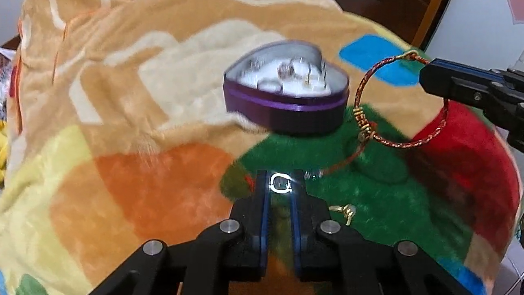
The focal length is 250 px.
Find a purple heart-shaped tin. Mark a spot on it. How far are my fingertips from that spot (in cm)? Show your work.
Where the fingertips would meet: at (281, 180), depth: about 13.1 cm
Purple heart-shaped tin: at (287, 101), depth: about 17.5 cm
Forward = object depth - fingertip depth = 17.5 - 13.1 = 4.4 cm
Right of the fingertips: about 0.4 cm
Down from the fingertips: about -4.5 cm
Distance = sqrt(forward^2 + right^2 + down^2) = sqrt(4.4^2 + 0.4^2 + (-4.5)^2) = 6.3 cm
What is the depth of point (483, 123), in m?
0.22
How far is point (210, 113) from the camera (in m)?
0.20
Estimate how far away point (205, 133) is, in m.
0.19
